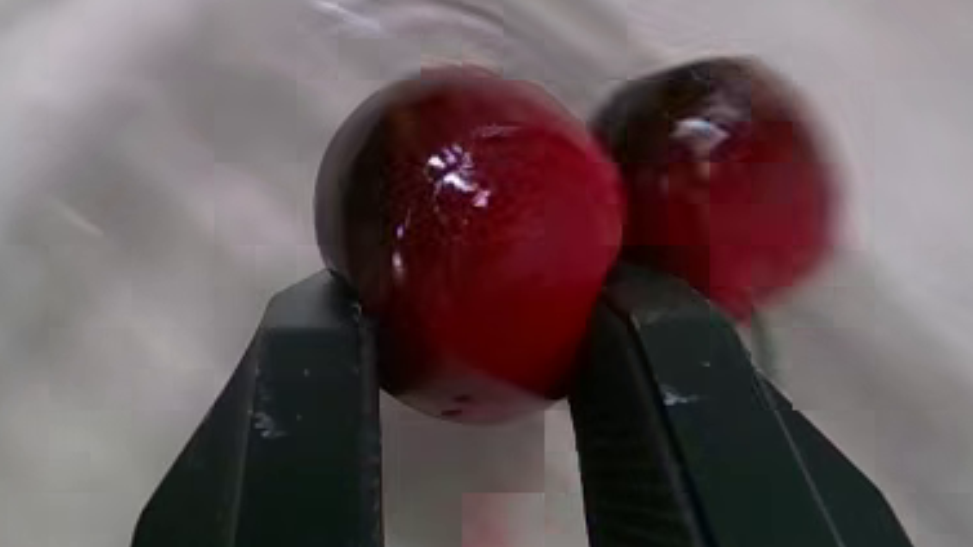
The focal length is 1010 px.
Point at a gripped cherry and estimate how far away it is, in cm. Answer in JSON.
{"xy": [468, 202], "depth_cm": 7.9}
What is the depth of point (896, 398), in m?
0.12
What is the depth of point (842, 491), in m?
0.06
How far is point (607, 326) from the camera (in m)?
0.08
